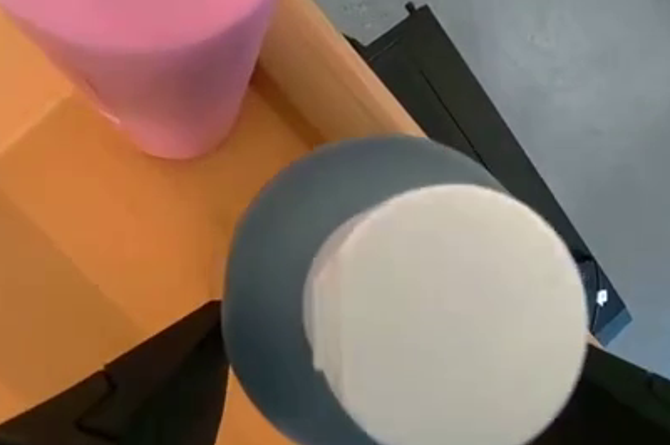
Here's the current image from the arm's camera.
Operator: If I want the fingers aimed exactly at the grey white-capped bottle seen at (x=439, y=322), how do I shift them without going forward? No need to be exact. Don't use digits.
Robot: three millimetres right / twenty-seven millimetres up
